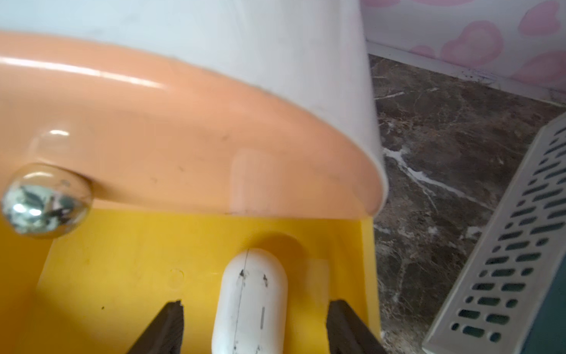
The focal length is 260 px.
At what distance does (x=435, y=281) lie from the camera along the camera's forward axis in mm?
266

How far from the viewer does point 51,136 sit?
0.179 ft

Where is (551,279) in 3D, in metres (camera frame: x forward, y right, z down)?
(0.182, 0.163, 0.058)

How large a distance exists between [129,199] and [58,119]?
47 mm

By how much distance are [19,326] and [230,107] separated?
0.717ft

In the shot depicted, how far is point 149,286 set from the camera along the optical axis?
166 millimetres

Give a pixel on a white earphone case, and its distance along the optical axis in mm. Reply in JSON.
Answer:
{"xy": [249, 318], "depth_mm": 140}

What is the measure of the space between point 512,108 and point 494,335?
0.813 ft

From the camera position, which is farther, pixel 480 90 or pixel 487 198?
pixel 480 90

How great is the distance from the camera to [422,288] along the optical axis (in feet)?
0.866

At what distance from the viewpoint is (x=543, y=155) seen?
0.920ft

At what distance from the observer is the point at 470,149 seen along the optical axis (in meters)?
0.310

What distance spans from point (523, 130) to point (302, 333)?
0.325 m

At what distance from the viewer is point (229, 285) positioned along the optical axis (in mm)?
148

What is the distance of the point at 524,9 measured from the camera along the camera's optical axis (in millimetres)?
296

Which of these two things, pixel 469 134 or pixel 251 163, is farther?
pixel 469 134

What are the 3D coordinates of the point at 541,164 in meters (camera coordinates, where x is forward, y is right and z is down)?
(0.275, 0.240, -0.012)

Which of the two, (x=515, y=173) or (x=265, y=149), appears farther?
(x=515, y=173)
